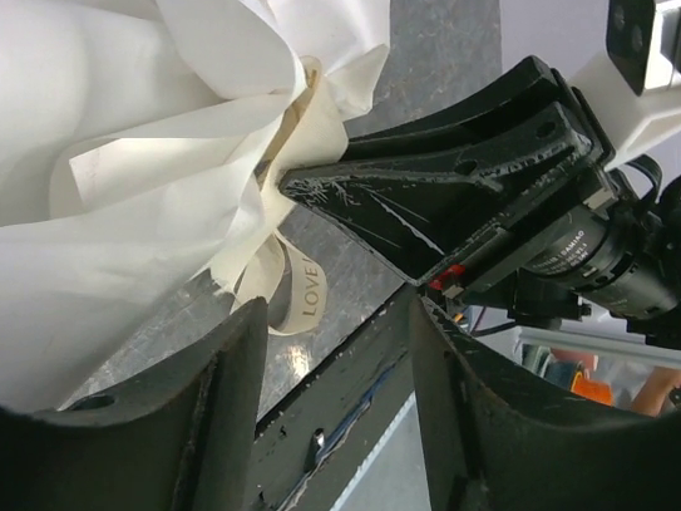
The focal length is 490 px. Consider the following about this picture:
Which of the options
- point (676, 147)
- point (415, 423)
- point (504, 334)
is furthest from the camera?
point (504, 334)

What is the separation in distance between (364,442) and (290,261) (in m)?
0.200

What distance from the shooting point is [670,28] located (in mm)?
162

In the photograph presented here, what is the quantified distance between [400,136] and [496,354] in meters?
0.144

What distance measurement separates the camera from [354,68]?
0.891 feet

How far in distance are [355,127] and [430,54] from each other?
17.1cm

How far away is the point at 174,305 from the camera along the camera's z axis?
25.8 cm

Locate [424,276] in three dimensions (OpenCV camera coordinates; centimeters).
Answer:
(3.9, 1.0, 23.1)

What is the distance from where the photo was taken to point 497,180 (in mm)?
193

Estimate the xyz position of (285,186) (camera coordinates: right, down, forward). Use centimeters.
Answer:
(-2.4, -3.1, 21.7)

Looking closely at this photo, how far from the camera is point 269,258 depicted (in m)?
0.310

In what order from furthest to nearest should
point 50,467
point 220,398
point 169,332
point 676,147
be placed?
point 676,147
point 169,332
point 220,398
point 50,467

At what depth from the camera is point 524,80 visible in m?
0.204

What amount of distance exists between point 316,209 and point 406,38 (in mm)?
301

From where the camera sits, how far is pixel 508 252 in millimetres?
212

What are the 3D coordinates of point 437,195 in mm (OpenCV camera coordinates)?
(41, -26, 209)

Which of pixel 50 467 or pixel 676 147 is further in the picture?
pixel 676 147

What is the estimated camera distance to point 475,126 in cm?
21.2

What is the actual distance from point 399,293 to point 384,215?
0.877 ft

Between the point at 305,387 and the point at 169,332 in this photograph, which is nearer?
the point at 169,332

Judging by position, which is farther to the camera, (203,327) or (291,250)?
(291,250)

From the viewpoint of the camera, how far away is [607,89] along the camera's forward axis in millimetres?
196

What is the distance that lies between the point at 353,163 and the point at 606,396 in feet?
2.982
